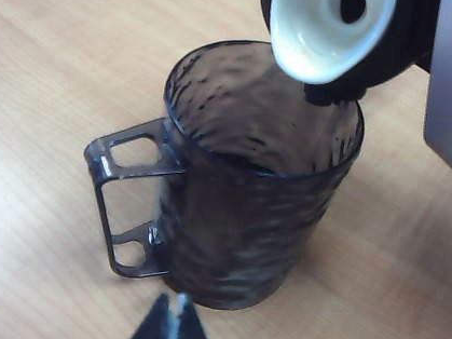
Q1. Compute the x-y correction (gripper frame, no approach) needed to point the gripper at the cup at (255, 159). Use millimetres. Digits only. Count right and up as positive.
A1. [26, -61]

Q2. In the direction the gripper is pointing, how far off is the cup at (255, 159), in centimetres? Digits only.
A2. 14.4

